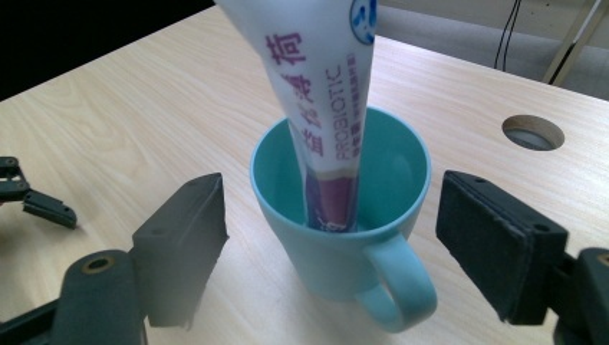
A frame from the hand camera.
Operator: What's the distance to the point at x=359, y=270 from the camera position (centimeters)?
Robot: 15.2
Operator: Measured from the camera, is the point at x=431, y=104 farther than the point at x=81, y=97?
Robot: No
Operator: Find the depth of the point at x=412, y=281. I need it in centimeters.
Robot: 11.9
